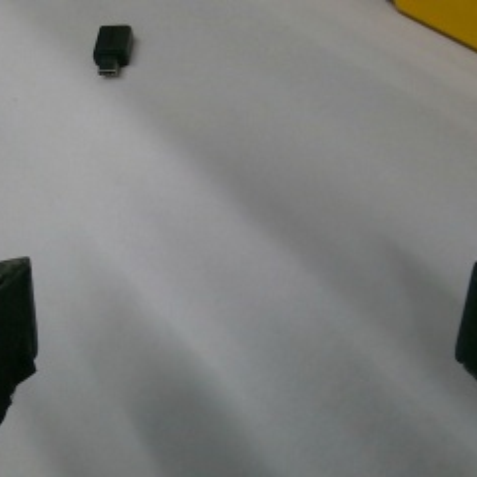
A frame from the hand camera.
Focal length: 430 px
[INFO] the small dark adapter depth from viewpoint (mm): 181
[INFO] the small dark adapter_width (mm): 15
